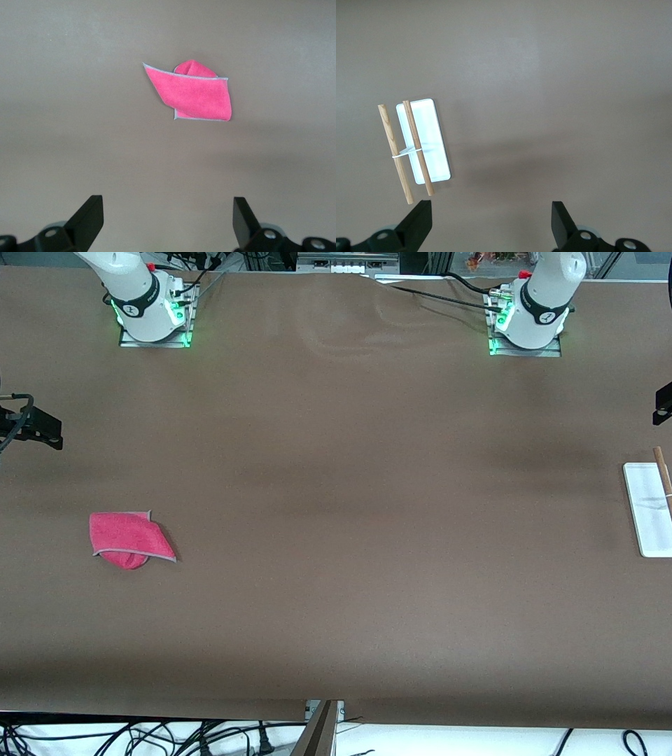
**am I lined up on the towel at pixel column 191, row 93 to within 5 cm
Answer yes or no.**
No

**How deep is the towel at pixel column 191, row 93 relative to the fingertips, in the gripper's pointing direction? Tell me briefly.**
36.1 cm forward.

